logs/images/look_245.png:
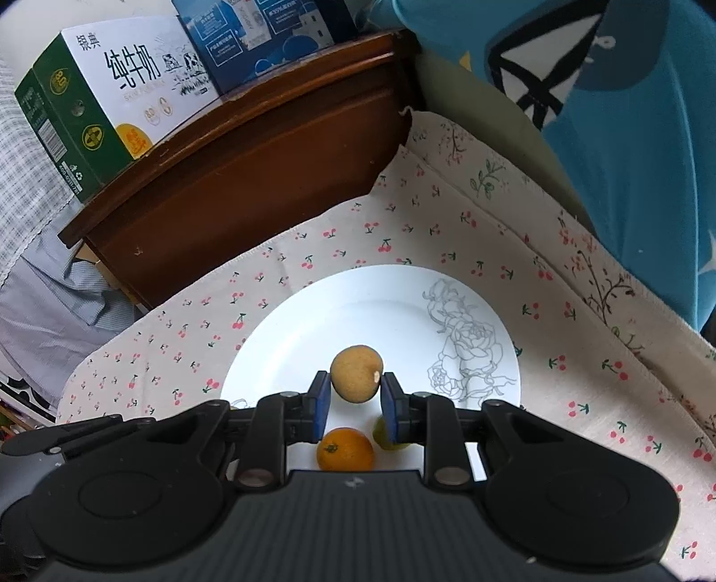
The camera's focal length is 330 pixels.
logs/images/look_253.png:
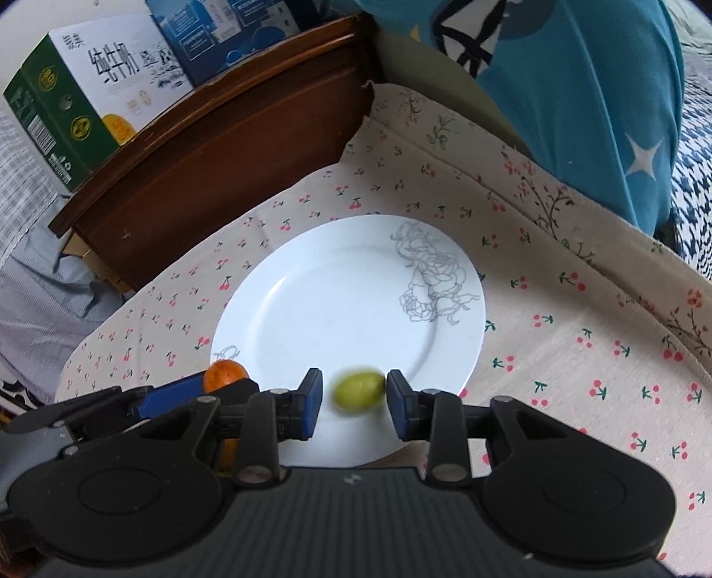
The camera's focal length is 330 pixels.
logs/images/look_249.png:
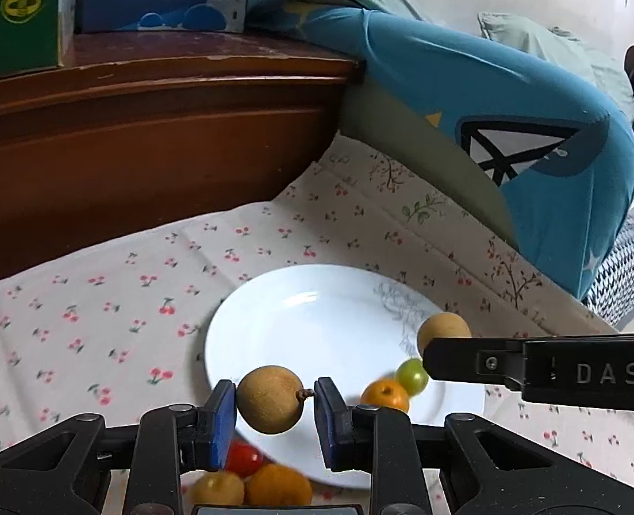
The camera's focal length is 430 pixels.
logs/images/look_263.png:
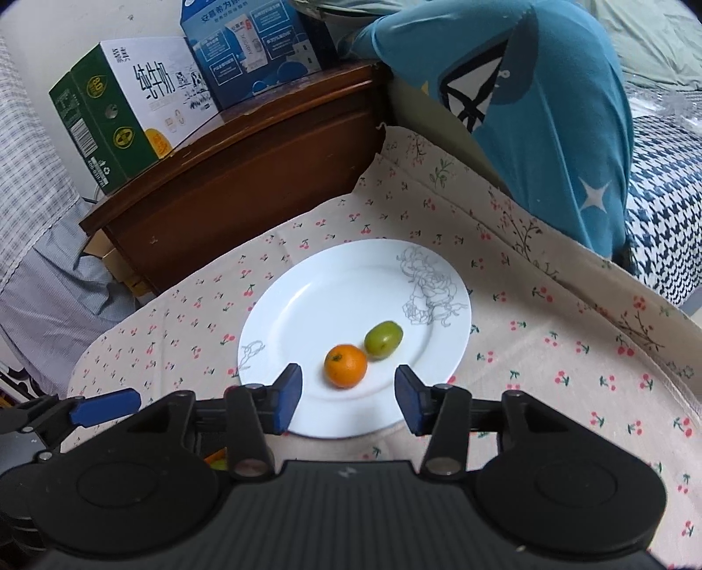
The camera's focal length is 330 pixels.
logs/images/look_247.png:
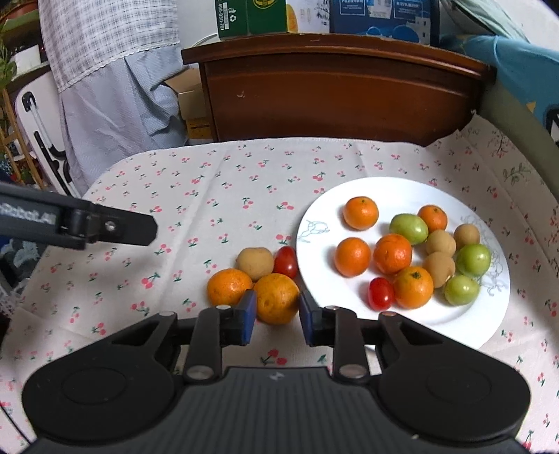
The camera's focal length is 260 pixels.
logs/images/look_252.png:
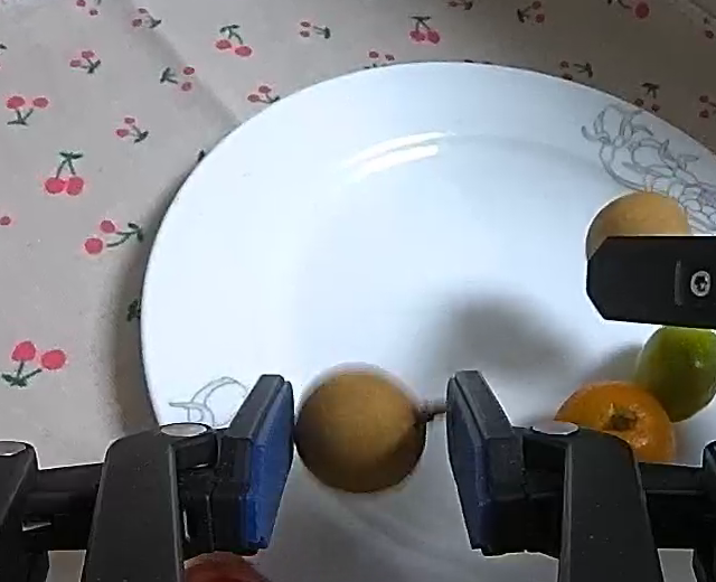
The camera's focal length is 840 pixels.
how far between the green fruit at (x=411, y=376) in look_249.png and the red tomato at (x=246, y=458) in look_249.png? 12.5 centimetres
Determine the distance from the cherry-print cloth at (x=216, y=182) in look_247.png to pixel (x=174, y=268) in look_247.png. 13.2 centimetres
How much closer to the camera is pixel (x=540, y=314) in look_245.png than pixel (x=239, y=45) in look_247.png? 11.1 centimetres
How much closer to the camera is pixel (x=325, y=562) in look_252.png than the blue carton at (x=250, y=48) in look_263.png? 27.5 centimetres
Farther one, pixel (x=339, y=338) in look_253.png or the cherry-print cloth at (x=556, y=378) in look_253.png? pixel (x=339, y=338) in look_253.png
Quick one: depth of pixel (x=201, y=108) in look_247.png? 53.8 centimetres
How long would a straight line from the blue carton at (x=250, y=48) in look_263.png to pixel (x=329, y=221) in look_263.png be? 39.0 centimetres
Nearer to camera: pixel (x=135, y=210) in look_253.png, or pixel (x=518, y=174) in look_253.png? pixel (x=518, y=174) in look_253.png
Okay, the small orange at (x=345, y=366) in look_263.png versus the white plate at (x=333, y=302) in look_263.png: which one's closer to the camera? the small orange
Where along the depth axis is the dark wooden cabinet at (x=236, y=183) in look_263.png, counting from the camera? 40.8 centimetres
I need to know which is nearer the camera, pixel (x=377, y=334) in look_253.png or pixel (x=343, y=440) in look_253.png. pixel (x=343, y=440) in look_253.png
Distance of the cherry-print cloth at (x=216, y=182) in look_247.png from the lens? 31.0 centimetres
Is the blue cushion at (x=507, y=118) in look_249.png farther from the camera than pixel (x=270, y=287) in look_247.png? yes
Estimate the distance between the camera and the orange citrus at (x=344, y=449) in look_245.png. 16.1 centimetres
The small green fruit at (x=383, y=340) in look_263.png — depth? 23.6 centimetres
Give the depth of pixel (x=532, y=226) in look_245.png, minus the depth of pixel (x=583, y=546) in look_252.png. 10.4 centimetres
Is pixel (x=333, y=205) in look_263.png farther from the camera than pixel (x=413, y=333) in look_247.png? yes
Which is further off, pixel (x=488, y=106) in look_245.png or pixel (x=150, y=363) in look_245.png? pixel (x=150, y=363) in look_245.png
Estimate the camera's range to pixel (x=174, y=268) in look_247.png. 22.0 centimetres
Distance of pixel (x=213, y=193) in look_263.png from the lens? 40.7 centimetres
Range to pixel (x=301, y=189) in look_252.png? 24.8 centimetres
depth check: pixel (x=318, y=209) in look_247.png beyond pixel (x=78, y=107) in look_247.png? no
